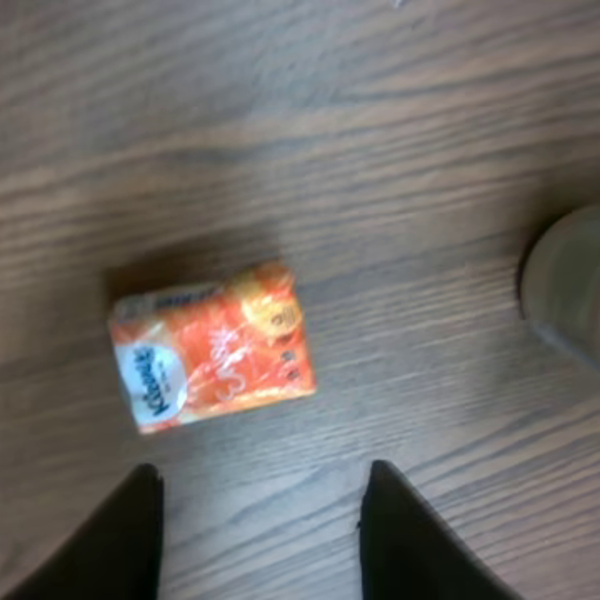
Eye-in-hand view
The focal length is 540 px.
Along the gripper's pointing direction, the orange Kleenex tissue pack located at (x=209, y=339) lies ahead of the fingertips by 106 mm.
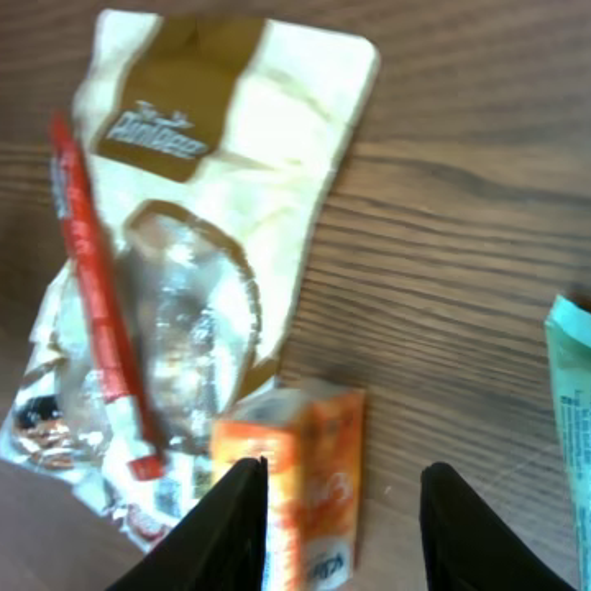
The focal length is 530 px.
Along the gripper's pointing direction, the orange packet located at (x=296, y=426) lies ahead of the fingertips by 52 mm.
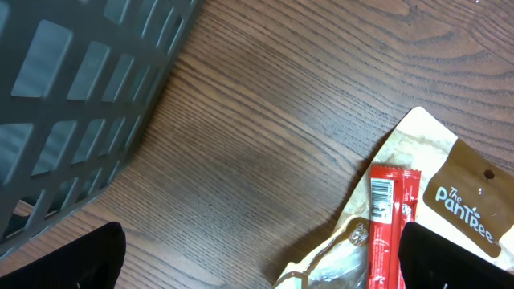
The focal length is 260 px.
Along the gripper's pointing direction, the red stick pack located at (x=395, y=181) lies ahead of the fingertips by 91 mm.
